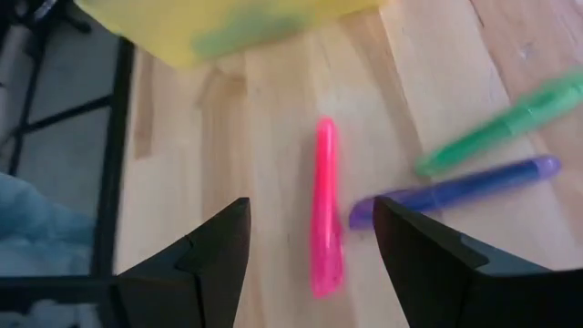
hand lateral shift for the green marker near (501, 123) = Right 0.09 m.
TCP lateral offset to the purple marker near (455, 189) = Right 0.06 m.
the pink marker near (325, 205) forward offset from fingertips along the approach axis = 0.03 m.
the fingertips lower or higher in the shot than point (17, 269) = Higher.
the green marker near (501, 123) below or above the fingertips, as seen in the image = Above.
